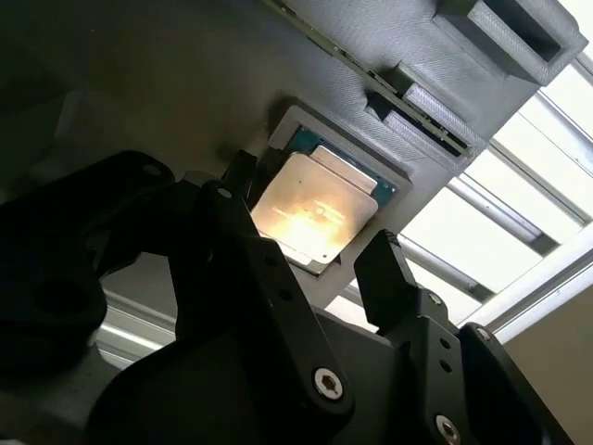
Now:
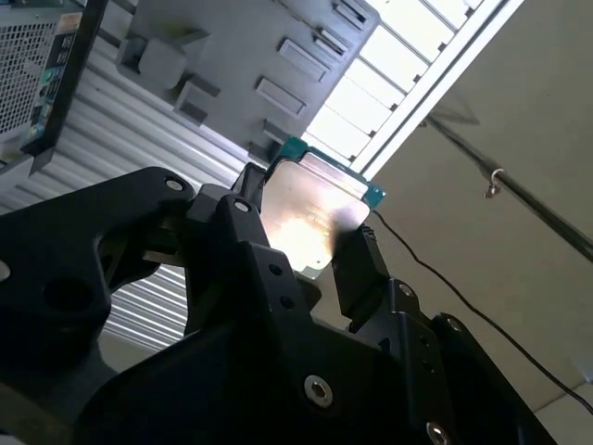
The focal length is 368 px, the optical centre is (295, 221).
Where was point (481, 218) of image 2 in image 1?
hidden
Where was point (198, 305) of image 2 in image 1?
on the gripper
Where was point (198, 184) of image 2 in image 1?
hidden
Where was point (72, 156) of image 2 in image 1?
out of view
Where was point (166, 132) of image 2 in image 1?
hidden
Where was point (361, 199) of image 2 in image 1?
moved
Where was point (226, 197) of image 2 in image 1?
on the gripper
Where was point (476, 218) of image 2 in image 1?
hidden
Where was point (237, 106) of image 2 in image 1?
hidden
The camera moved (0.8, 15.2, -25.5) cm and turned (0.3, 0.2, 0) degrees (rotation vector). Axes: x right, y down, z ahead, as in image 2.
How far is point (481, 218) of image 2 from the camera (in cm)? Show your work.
Same point in image 1: hidden, so can't triangulate
Estimated depth ≈ 152.2 cm
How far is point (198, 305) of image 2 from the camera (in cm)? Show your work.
Same point in image 1: it moves with the camera, so can't triangulate
Estimated depth ≈ 9.2 cm
